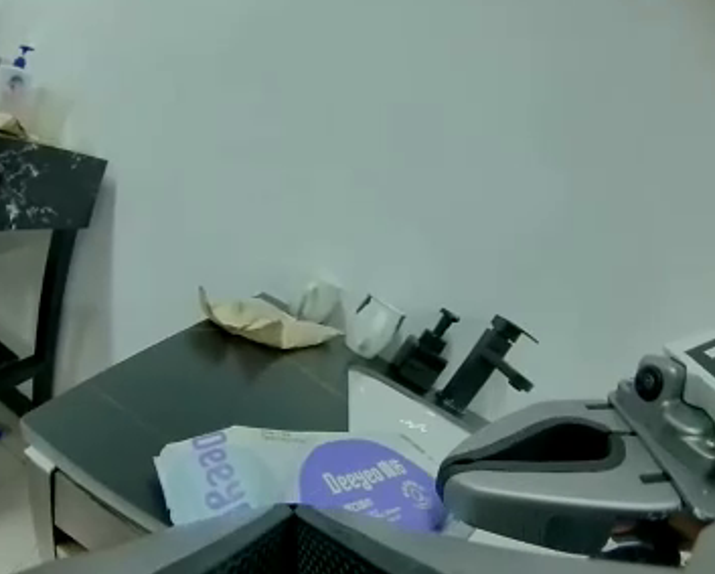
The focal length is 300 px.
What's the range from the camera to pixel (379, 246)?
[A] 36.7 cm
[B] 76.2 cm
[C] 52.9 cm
C
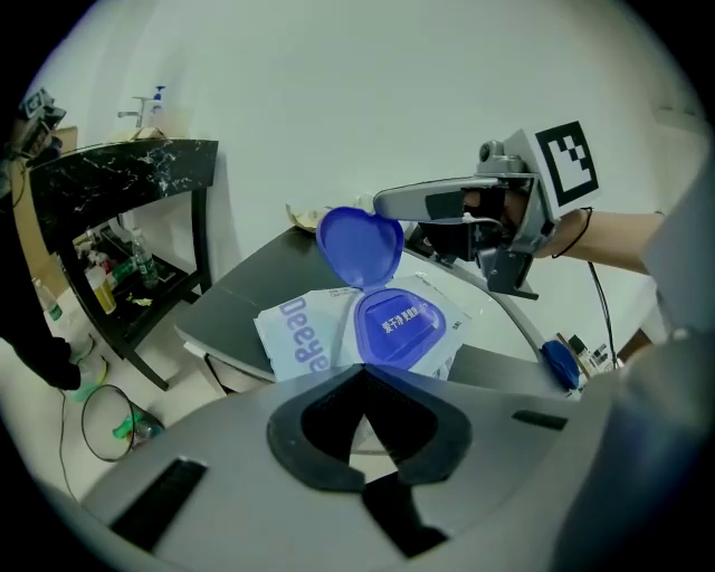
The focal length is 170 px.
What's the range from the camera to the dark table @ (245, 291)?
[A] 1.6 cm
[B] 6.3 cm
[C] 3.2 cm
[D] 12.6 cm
D
